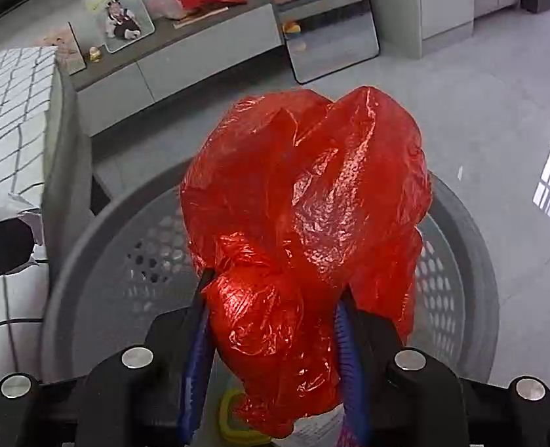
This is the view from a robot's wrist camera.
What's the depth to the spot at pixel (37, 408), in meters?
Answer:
0.064 m
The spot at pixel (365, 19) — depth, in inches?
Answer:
59.7 in
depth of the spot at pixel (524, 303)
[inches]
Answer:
32.5 in
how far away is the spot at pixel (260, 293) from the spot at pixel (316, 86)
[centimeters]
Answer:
156.9 cm
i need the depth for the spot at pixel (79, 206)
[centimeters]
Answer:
31.4 cm
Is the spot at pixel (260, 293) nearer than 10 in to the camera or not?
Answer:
yes
